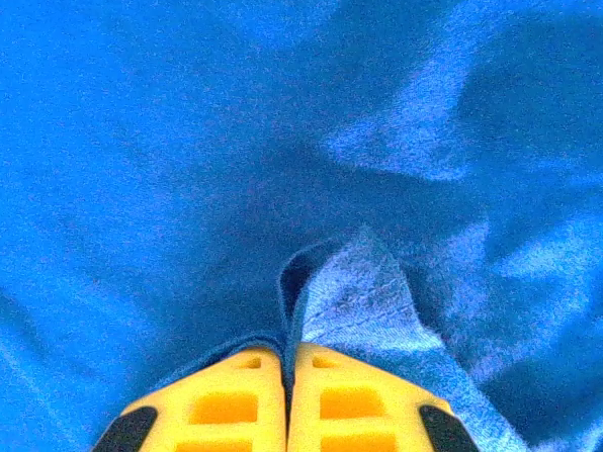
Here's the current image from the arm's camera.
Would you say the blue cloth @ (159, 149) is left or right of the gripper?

left

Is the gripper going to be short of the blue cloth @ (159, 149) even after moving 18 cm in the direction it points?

no

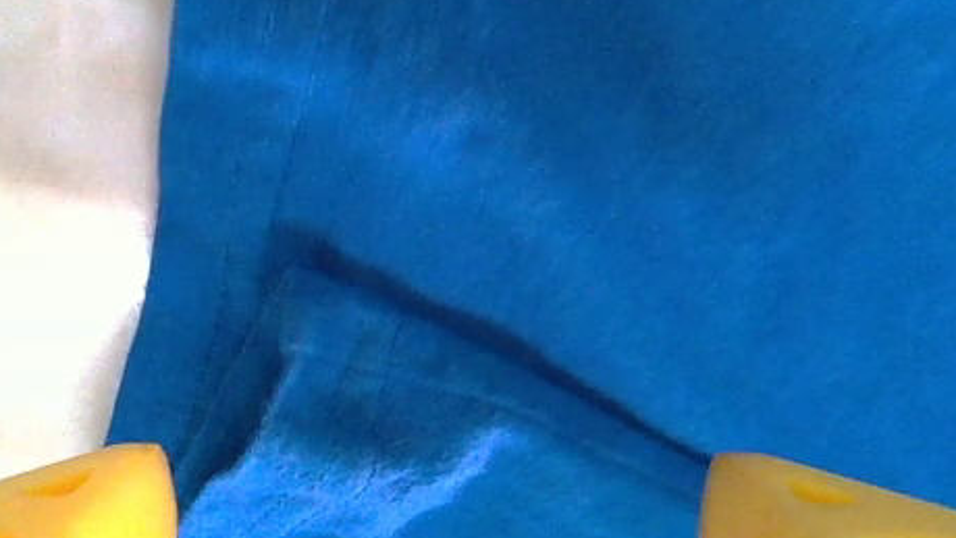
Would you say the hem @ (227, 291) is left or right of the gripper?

left

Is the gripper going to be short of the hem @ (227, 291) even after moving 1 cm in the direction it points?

yes

